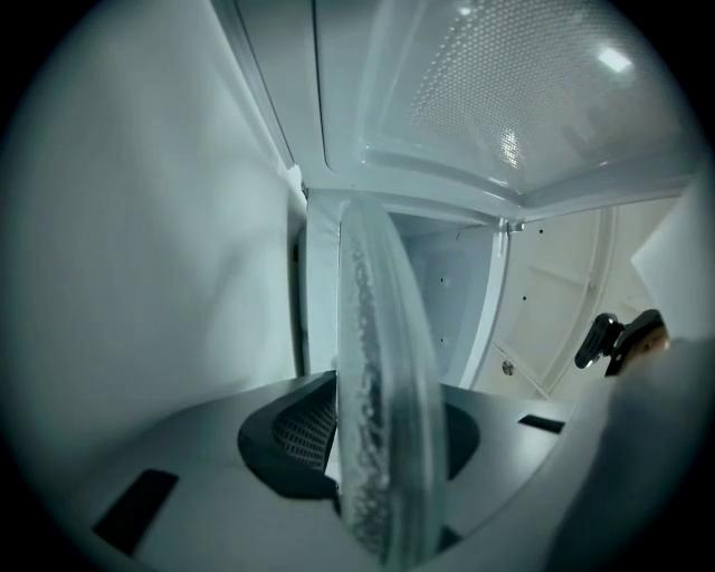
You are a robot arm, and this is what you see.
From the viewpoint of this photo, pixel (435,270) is 31.8 centimeters away.
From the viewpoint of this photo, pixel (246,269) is 8.9 centimeters away.
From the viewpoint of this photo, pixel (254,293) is 9.8 centimeters away.
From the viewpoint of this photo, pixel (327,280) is 15.1 centimeters away.
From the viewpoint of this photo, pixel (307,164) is 9.0 centimeters away.
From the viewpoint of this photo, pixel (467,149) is 7.1 centimeters away.
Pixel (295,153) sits 7.8 centimeters from the camera.
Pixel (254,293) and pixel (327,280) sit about 6.6 centimeters from each other.
